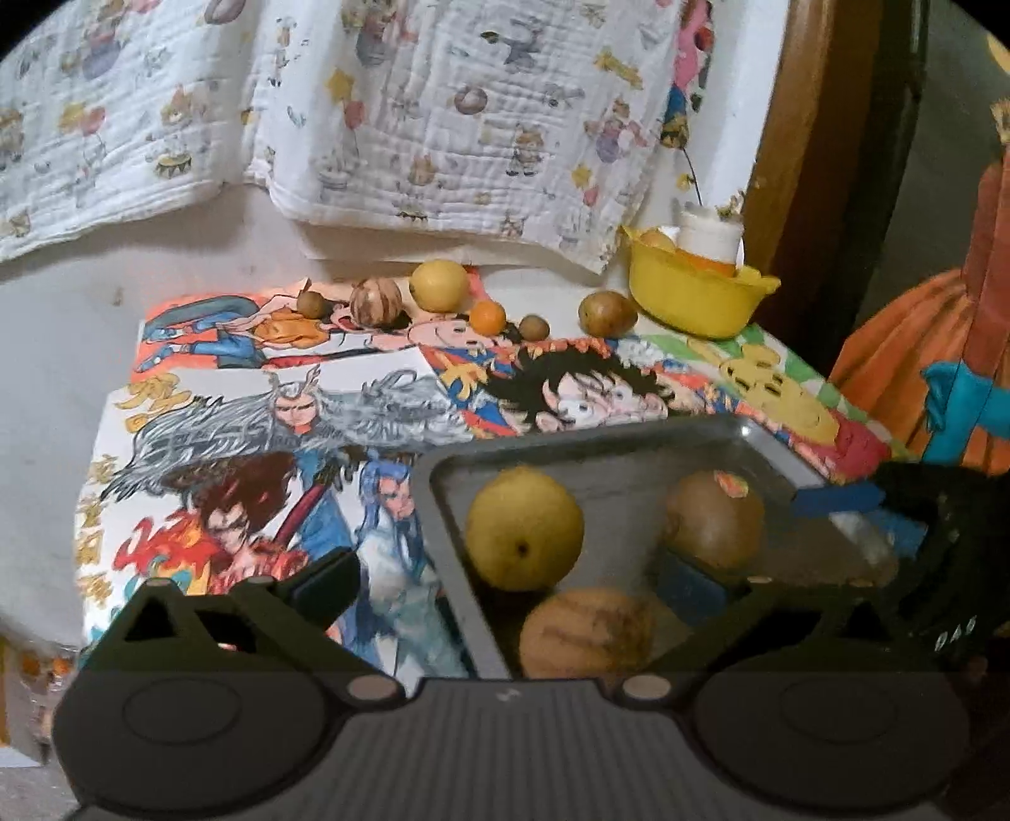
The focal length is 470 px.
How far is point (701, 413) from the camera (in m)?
0.365
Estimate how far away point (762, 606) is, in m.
0.082
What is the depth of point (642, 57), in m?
0.400
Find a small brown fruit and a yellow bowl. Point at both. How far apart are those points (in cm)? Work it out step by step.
Small brown fruit: at (608, 314), depth ≈ 46.6 cm
Yellow bowl: at (702, 303), depth ≈ 50.8 cm
Offset across the image ≈ 13.2 cm
Depth offset = 50.8 - 46.6 = 4.2 cm
Straight-line distance = sqrt(offset across the image^2 + depth offset^2) = sqrt(13.2^2 + 4.2^2) = 13.9 cm
